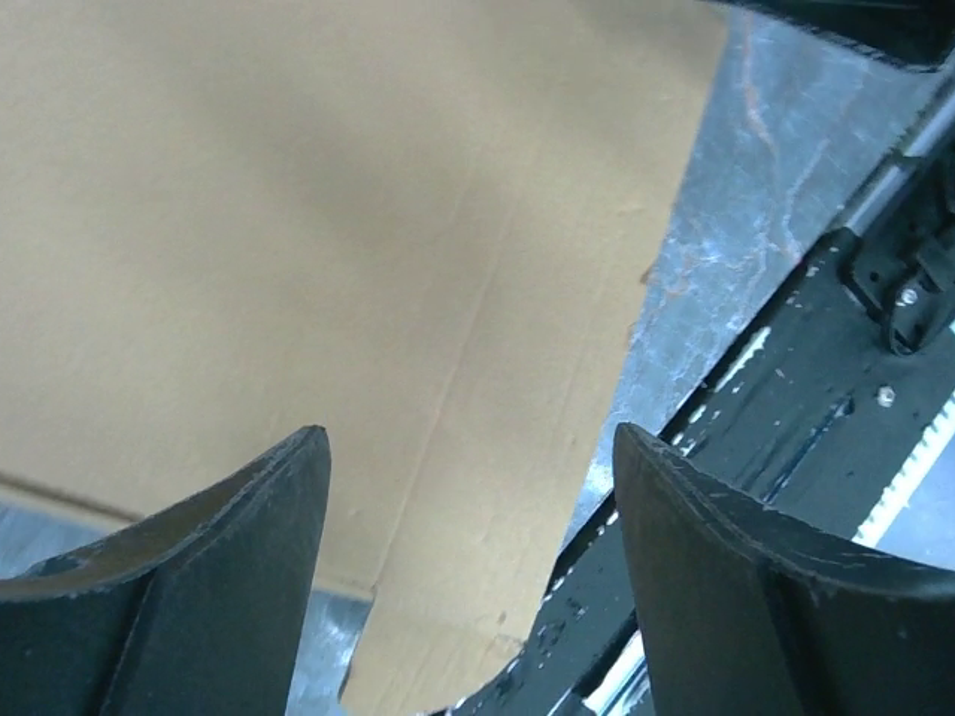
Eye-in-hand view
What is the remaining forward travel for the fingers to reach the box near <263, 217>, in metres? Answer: 0.093m
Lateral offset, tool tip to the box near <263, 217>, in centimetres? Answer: 6.9cm left
